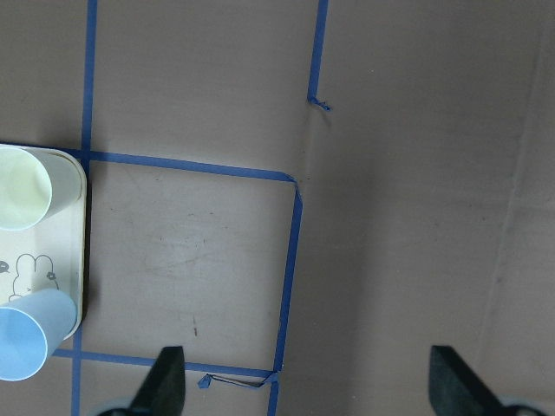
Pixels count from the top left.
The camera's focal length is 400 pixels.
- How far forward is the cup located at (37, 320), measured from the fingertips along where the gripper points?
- approx. 0.233 meters
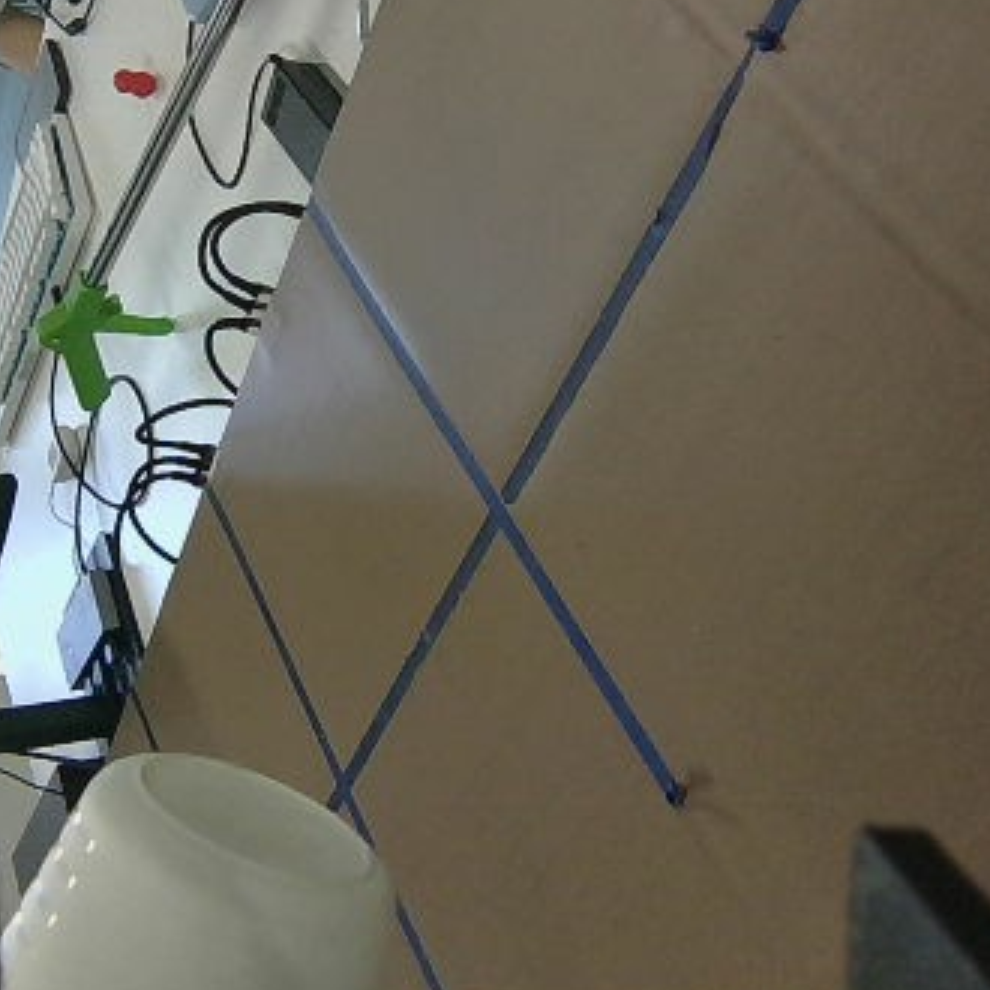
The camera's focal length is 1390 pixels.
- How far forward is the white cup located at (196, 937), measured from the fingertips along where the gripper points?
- approx. 0.058 meters
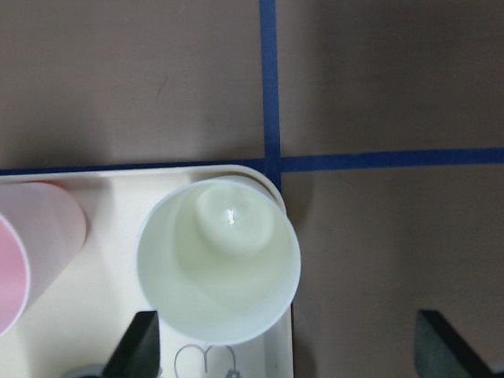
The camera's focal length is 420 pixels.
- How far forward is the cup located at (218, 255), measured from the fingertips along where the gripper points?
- approx. 0.084 meters
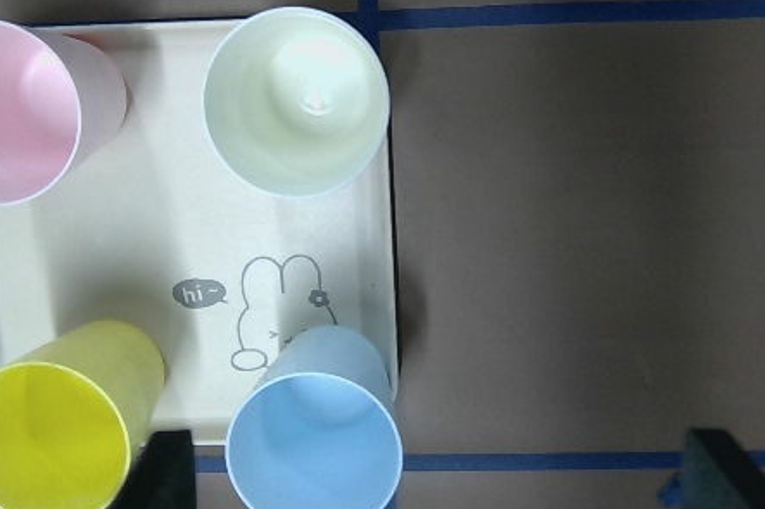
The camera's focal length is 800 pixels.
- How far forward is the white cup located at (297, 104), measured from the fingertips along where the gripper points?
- approx. 0.248 meters
